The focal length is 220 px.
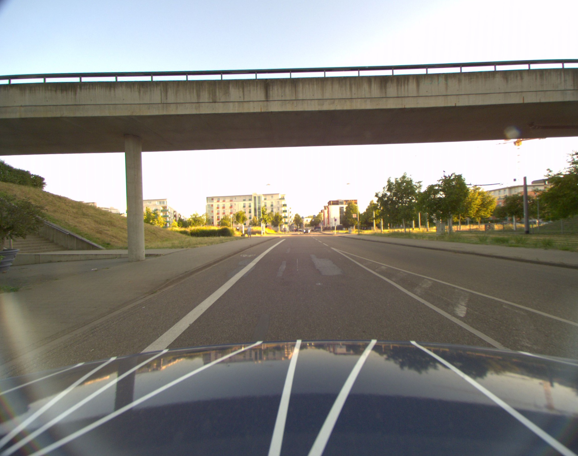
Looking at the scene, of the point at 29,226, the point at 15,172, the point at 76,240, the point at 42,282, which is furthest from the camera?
the point at 15,172

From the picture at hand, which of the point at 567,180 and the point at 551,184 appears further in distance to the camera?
the point at 551,184

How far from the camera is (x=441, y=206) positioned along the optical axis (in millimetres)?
19643

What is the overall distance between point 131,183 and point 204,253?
5.17 metres

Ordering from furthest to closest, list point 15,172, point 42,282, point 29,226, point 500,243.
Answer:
point 15,172 → point 500,243 → point 29,226 → point 42,282

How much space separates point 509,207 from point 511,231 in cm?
309

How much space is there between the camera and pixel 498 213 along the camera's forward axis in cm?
2928

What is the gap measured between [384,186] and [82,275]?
28043mm

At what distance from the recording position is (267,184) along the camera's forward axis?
37.2 meters

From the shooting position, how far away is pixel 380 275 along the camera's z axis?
7.10 meters

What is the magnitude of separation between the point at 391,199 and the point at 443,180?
5751 mm

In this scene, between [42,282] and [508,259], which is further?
[508,259]

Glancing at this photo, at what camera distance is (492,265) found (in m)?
8.39

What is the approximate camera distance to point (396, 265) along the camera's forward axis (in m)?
8.75

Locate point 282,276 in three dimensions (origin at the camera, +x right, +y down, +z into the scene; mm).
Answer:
(-180, 1635, 7468)

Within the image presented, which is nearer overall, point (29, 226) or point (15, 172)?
point (29, 226)

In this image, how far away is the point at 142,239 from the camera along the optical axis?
10.2 m

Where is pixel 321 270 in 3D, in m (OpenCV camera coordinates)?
(1.26, 1.60, 8.29)

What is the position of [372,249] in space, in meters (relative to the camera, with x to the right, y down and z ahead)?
(5.73, 1.48, 14.82)

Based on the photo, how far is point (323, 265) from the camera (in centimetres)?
923

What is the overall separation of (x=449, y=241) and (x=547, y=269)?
10.2 meters

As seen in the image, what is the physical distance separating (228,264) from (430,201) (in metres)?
18.6

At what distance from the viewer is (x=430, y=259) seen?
10.1 metres
